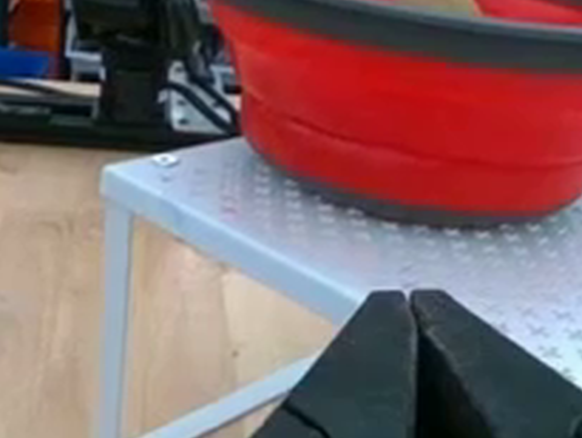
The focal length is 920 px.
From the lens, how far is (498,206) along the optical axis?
315mm

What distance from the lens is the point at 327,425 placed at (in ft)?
0.235

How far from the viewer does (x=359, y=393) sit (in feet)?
0.255

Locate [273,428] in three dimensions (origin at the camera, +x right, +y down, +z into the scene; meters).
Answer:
(-0.001, 0.016, 0.072)

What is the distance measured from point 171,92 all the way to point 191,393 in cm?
38.7

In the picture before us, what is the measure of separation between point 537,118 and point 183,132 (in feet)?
1.630

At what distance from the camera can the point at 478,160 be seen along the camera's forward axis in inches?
11.81

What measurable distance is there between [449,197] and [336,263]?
1.91 inches

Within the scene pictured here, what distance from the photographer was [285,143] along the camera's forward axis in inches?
12.92

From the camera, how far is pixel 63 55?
2.517 meters

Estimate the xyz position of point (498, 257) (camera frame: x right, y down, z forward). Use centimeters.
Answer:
(7.0, 1.3, 30.8)

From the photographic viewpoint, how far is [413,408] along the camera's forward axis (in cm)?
7.7

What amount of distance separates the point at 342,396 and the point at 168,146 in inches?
27.05

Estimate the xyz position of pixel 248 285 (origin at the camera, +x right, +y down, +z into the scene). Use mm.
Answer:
(-26, 40, 568)

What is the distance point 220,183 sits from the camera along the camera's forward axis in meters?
0.341

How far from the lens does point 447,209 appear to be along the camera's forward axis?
315 millimetres

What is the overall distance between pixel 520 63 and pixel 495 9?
16.6 centimetres
